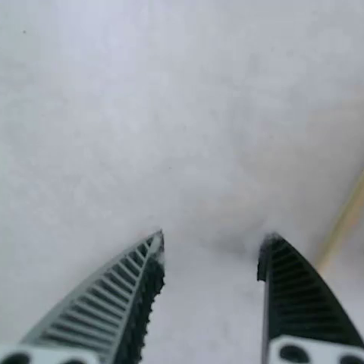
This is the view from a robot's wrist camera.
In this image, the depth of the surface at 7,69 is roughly 12.1 cm.
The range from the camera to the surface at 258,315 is 13.3 cm.
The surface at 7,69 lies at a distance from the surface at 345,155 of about 12.2 cm.
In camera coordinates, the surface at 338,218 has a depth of 12.4 cm.
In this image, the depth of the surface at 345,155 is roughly 11.9 cm.
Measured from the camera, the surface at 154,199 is 12.7 cm away.
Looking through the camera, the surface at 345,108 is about 11.6 cm away.
